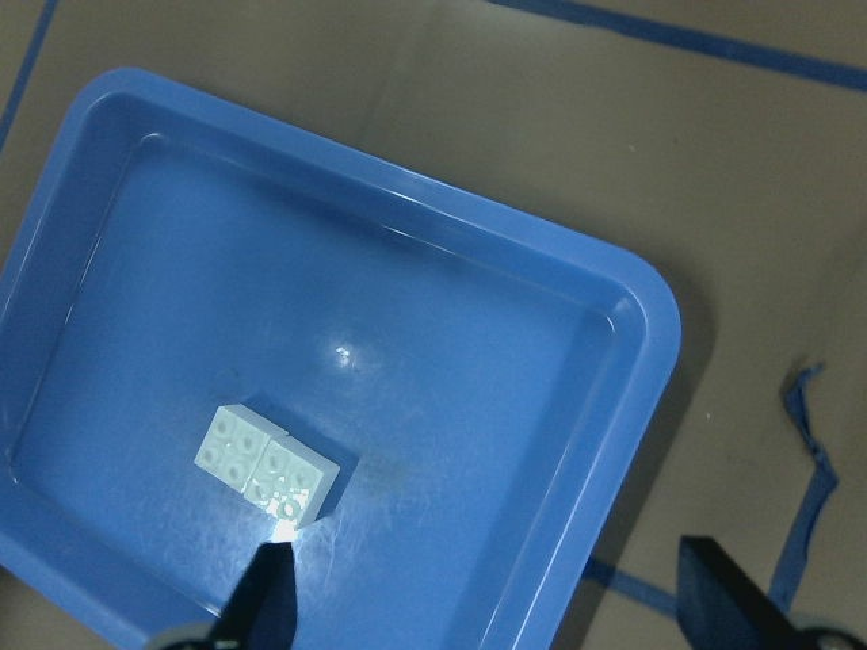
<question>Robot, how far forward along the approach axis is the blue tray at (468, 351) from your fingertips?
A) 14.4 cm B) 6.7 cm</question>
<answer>A</answer>
